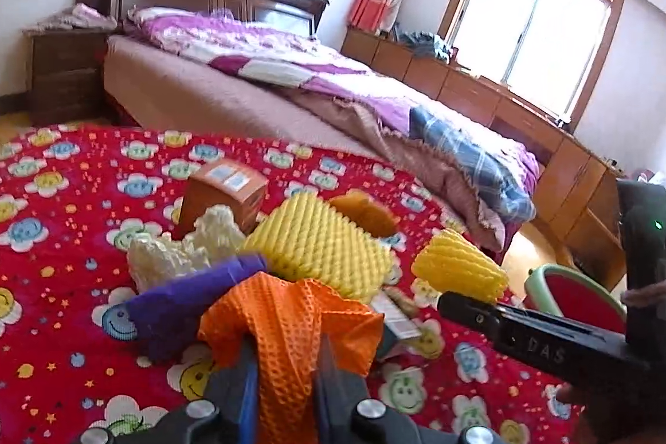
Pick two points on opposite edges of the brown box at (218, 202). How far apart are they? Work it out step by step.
Physical span ≈ 5.2 cm
Edge pixels: (184, 194), (256, 212)
Span in pixels = √((256 − 184)² + (212 − 194)²) = 74 px
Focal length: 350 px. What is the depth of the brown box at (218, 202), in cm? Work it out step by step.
Distance from the camera = focal length × physical span ÷ span in pixels = 350 × 5.2 ÷ 74 = 24.6 cm
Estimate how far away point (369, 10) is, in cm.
282.2
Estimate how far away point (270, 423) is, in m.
0.10
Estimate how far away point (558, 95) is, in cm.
225.0
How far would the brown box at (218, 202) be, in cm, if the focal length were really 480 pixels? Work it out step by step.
Distance from the camera = focal length × physical span ÷ span in pixels = 480 × 5.2 ÷ 74 = 33.7 cm
